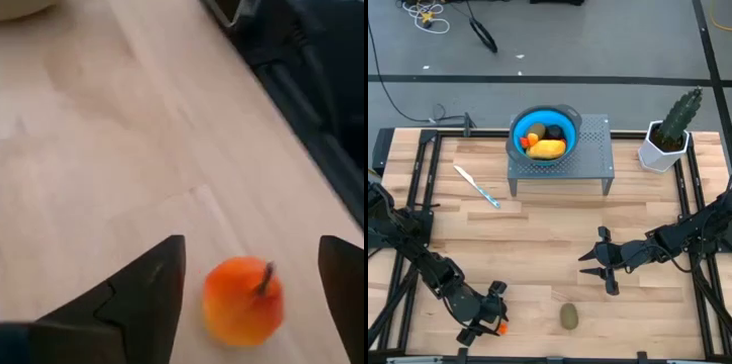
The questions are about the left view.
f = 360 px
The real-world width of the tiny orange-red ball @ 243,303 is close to 2.8 centimeters.
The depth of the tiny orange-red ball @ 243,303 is 11.9 centimeters.
